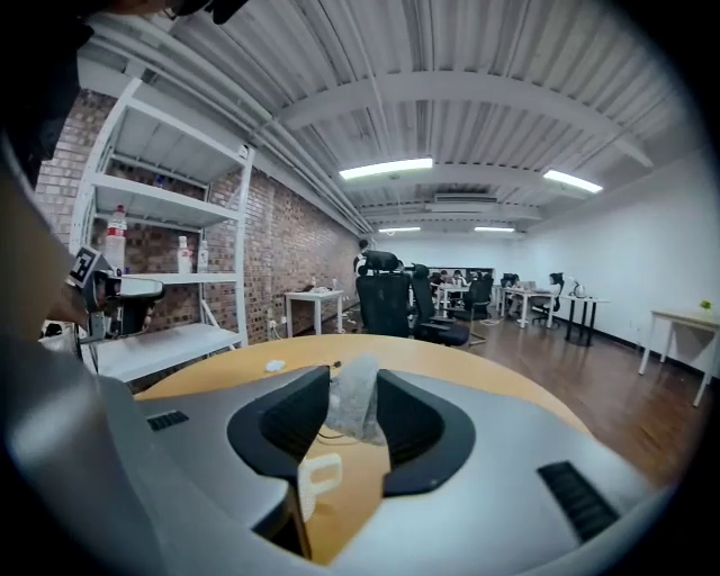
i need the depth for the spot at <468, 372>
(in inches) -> Approximately 16.6 in.
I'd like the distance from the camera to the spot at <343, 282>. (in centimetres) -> Approximately 428.4 cm.
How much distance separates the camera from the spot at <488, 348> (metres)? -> Approximately 1.965 m.
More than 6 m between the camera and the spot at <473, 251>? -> No.
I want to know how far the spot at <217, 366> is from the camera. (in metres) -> Approximately 0.408 m.
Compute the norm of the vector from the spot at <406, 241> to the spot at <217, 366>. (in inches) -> Approximately 181.3 in.
